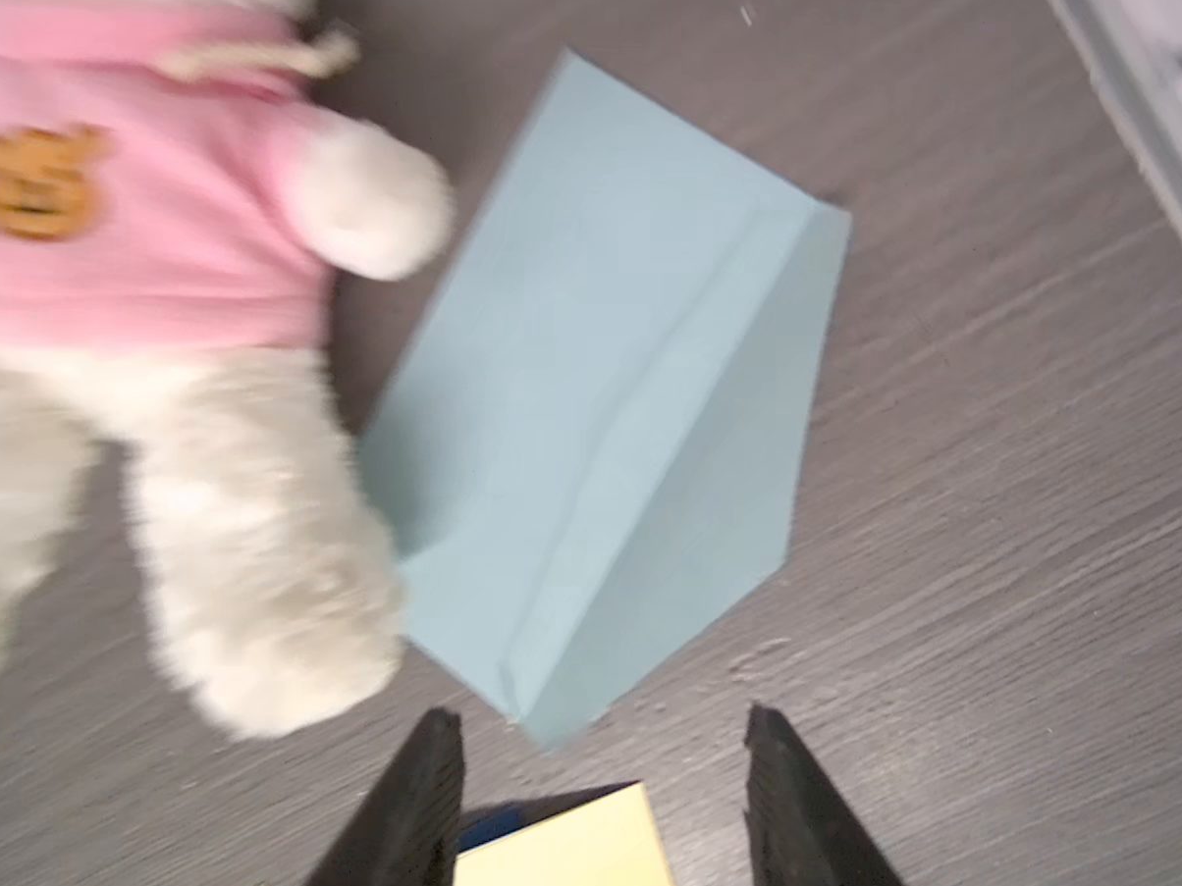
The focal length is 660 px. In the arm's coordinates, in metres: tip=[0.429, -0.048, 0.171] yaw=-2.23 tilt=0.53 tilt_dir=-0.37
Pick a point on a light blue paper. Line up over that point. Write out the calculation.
Light blue paper: at (587, 435)
Where the gripper would land: (686, 530)
Gap right in the image ≈ -0.037 m
Gap up in the image ≈ 0.032 m
Image right, in the arm's axes = (cos(yaw), sin(yaw)) = (cos(-2.23), sin(-2.23)) = (-0.612, -0.790)
Image up, in the arm's axes = (-sin(yaw), cos(yaw)) = (0.790, -0.612)
Move = gap right × image right + gap up × image up = -0.037 × (-0.612, -0.790) + 0.032 × (0.790, -0.612) = (0.048, 0.010) m
Target = tip + move = (0.429, -0.048) + (0.048, 0.010) = (0.477, -0.038) m
Length of the move = √(0.048² + 0.010²) = 0.049 m
Lined up to begin with (within 0.02 m)? 0.049 ≥ 0.02, so no
